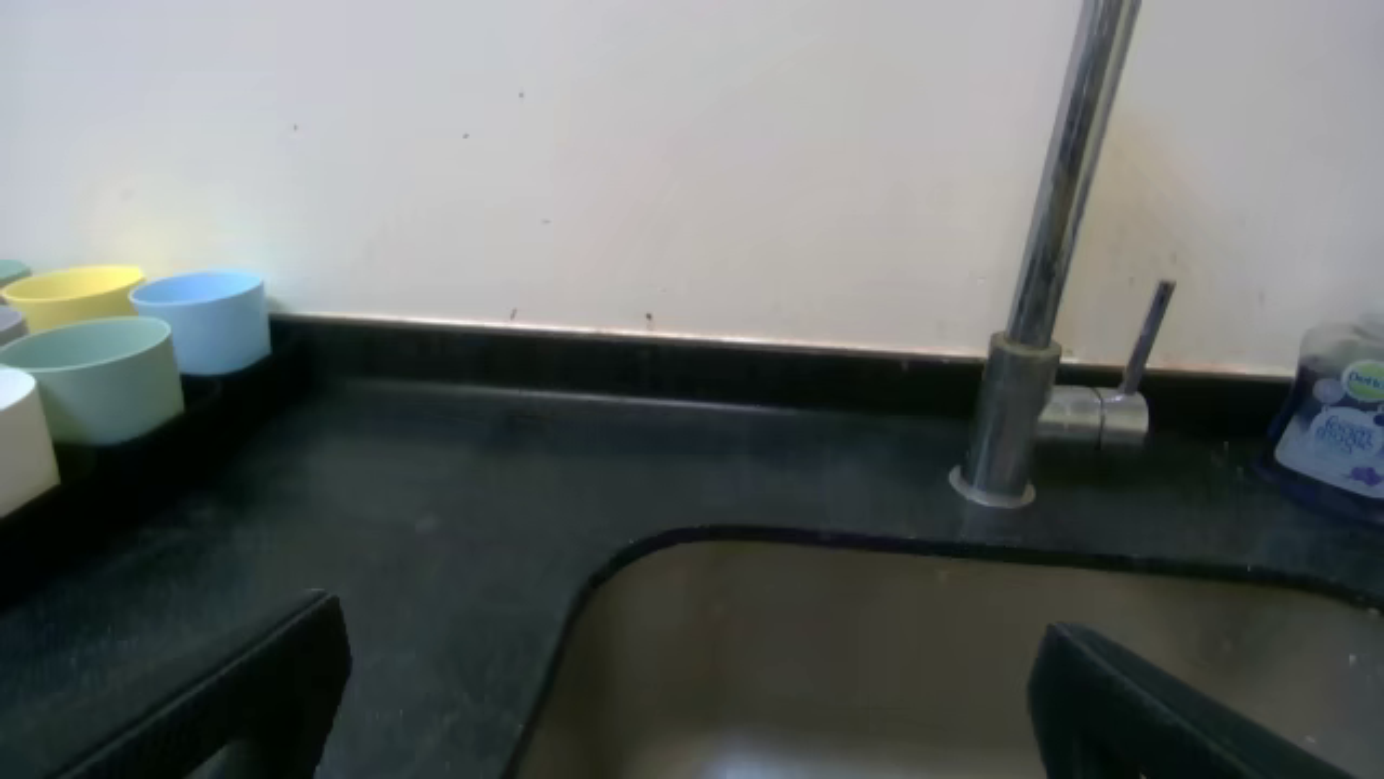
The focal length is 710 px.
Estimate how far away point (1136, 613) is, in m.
0.379
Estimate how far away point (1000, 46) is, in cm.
41.6
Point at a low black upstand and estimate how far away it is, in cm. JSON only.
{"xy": [647, 353], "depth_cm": 51.3}
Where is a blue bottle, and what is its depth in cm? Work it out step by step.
Location: (1337, 412)
Endpoints: (1326, 325), (1326, 500)
Size in the image = 500 - 325 = 175 px
Physical size: about 10.7 cm
Depth = focal length * physical size / size in the image = 710 * 10.7 / 175 = 43.4 cm
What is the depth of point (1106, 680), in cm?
8.1
